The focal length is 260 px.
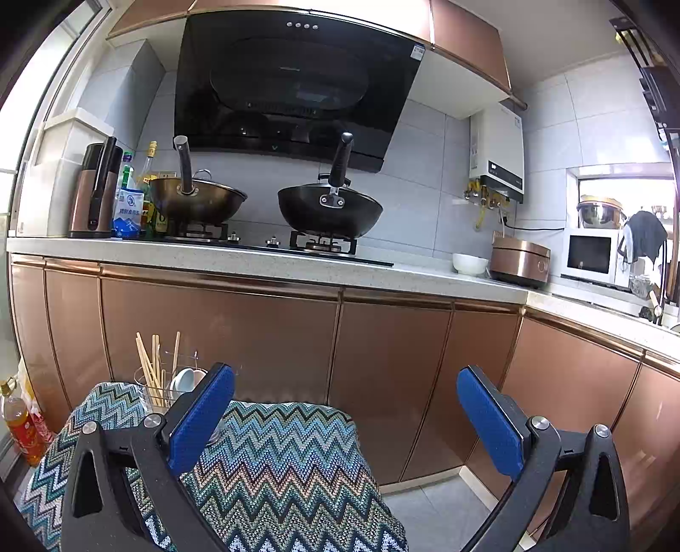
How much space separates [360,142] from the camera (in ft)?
3.045

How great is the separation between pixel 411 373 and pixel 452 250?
83.2 centimetres

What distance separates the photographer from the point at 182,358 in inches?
18.85

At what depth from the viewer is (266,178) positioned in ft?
3.200

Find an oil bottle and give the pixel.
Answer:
(19,429)

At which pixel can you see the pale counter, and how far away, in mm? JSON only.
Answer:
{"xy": [255, 263], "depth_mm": 476}

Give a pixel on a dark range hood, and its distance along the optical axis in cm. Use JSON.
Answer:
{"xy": [293, 85], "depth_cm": 66.2}

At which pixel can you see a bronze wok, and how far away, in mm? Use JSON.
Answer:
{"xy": [197, 200], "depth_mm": 589}

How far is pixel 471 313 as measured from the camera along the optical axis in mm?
641

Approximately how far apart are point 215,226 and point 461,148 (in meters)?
1.237

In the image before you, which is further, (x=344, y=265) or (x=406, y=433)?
(x=406, y=433)

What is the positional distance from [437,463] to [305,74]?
1413 mm

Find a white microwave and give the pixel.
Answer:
(590,257)

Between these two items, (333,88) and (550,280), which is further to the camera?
(550,280)

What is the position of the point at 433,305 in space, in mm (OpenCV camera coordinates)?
(209, 39, 603)

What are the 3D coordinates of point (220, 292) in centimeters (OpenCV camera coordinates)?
(-24.7, 0.7, 47.6)

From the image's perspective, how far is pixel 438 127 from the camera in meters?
1.104

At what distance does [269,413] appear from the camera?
0.496 metres

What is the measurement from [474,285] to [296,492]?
60.6 cm

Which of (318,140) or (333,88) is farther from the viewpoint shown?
(318,140)

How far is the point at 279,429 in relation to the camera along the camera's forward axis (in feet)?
1.478

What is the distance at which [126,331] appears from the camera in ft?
1.414

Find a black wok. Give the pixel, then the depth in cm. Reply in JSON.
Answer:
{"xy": [329, 212], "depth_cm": 65.7}
